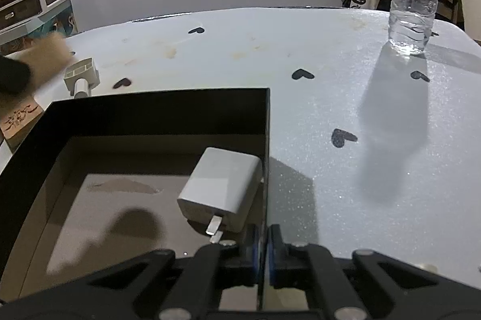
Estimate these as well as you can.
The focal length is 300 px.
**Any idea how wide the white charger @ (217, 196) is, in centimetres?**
Roughly 4.7 centimetres.

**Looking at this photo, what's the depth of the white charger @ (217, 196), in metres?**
About 0.192 metres from the camera.

